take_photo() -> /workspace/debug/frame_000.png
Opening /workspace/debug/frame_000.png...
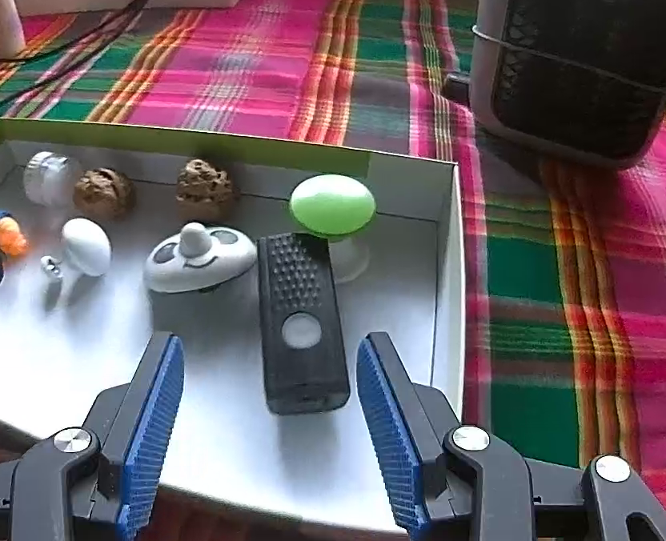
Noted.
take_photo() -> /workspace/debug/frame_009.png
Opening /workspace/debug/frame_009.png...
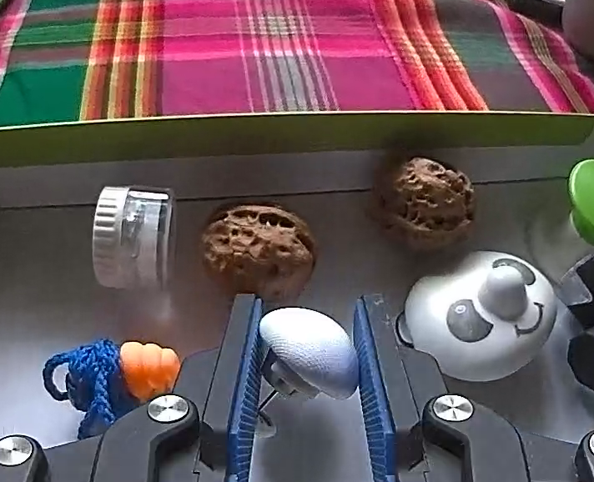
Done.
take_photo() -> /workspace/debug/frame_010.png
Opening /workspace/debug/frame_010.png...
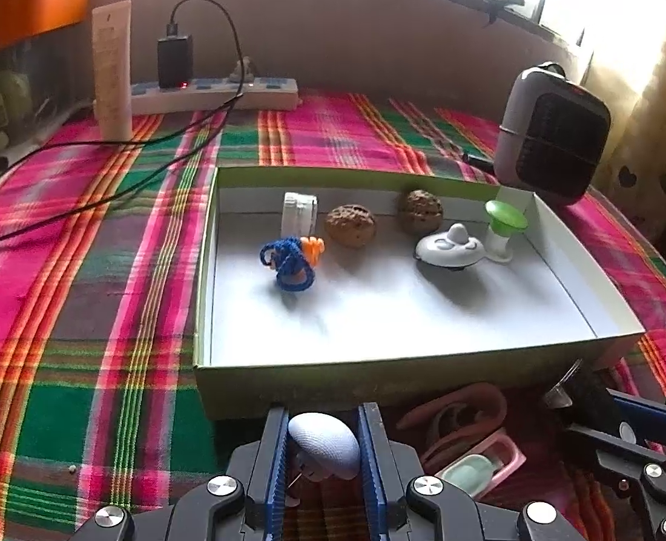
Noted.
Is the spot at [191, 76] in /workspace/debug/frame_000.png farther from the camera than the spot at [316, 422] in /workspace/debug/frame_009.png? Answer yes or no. Yes
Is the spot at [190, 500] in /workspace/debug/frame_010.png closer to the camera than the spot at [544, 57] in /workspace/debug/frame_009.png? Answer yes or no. Yes
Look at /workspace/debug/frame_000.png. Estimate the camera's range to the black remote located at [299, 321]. 0.163 m
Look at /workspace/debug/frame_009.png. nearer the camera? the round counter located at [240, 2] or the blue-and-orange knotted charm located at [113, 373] The blue-and-orange knotted charm
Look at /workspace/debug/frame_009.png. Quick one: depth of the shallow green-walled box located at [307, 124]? 0.135 m
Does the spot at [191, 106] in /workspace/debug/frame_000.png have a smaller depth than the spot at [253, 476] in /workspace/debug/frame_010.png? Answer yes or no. No
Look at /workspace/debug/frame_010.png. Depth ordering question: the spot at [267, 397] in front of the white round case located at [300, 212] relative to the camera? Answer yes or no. Yes
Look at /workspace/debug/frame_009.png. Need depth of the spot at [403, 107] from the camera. 0.189 m
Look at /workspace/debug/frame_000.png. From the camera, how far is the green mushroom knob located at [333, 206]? 0.185 m
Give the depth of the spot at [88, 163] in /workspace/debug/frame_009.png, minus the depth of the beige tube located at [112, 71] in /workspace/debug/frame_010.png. -0.136 m
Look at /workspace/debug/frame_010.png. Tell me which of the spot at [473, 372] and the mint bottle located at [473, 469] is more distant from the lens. The spot at [473, 372]
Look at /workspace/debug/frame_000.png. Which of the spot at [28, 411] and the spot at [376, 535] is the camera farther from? The spot at [28, 411]
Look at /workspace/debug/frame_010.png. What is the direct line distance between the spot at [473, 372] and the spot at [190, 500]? 0.116 m
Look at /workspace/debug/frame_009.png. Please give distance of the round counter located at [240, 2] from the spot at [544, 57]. 0.154 m
